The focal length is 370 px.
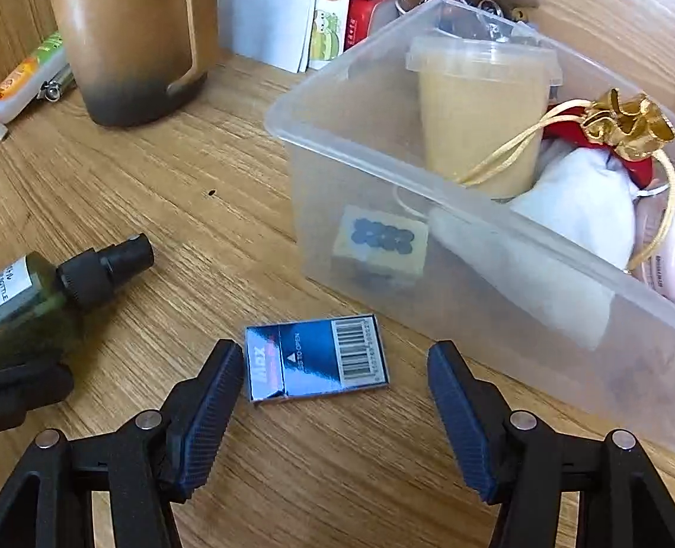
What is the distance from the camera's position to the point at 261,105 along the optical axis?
0.20 meters

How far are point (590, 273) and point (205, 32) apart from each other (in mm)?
177

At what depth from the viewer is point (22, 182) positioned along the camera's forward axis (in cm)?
16.2

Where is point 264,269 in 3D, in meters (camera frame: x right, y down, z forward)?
(-0.029, -0.002, 0.144)

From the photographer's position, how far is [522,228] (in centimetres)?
6.9

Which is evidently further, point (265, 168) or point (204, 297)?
point (265, 168)

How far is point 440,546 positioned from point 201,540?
0.256ft

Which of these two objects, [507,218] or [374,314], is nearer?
[507,218]

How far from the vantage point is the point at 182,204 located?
159 millimetres

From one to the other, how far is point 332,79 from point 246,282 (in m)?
0.08

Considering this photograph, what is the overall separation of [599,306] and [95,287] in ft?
0.51

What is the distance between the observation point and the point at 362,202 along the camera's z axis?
3.50 inches

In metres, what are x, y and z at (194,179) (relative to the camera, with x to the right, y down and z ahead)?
(-0.071, -0.046, 0.167)

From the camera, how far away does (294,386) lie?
11.5 cm

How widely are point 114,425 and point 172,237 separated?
0.08 metres

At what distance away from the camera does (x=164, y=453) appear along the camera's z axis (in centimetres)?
6.8

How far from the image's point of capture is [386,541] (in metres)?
0.10

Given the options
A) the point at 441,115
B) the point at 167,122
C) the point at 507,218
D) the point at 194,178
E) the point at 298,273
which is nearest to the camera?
the point at 507,218

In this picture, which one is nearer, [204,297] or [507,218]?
[507,218]

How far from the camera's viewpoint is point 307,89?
0.292 ft

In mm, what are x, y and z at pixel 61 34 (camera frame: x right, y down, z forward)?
(-155, -133, 127)

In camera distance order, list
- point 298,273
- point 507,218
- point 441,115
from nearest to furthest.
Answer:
point 507,218 < point 441,115 < point 298,273
